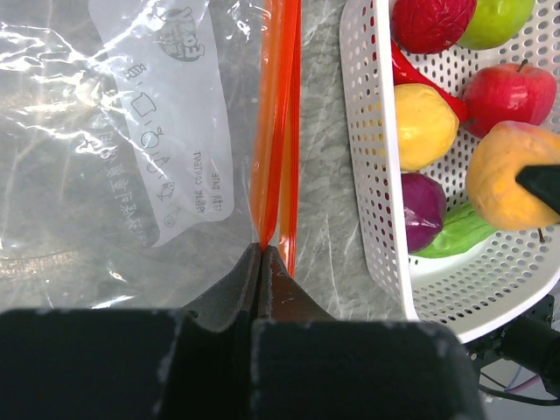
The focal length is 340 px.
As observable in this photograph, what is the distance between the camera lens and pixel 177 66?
256 mm

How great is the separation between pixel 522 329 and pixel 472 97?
0.327 metres

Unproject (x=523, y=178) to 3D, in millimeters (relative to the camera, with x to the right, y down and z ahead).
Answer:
(169, -23, 234)

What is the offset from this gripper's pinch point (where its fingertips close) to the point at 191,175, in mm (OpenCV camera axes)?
(-64, -47, 125)

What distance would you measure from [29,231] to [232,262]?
0.152 meters

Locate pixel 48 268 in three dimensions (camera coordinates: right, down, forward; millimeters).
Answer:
(-166, 40, 245)

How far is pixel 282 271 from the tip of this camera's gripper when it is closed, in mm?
40

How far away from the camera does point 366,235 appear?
1.086 feet

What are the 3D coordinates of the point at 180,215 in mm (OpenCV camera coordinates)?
(-79, 3, 277)

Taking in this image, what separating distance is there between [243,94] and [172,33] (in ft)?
0.222

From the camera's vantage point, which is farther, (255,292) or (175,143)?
(175,143)

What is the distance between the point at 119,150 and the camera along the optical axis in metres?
0.250

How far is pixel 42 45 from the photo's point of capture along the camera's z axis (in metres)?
0.221

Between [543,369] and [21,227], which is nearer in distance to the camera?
[21,227]

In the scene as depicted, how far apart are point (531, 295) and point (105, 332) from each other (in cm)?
43.1

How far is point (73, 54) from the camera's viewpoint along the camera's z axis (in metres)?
0.228

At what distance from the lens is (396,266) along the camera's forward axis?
269 millimetres

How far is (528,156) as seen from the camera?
238mm

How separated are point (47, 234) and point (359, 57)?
0.265 m

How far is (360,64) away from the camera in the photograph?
26.3cm

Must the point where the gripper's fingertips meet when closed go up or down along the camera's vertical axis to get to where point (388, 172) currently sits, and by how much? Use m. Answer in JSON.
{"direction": "up", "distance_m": 0.046}

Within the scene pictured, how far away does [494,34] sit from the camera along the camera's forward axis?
306 mm

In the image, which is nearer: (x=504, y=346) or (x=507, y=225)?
(x=507, y=225)

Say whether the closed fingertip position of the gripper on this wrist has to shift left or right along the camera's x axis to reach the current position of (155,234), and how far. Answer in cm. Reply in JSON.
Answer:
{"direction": "left", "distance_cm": 9.2}

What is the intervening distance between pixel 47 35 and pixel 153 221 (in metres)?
0.142

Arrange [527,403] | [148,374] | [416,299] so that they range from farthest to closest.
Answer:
1. [527,403]
2. [416,299]
3. [148,374]

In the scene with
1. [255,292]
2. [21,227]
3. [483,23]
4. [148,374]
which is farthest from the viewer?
[483,23]
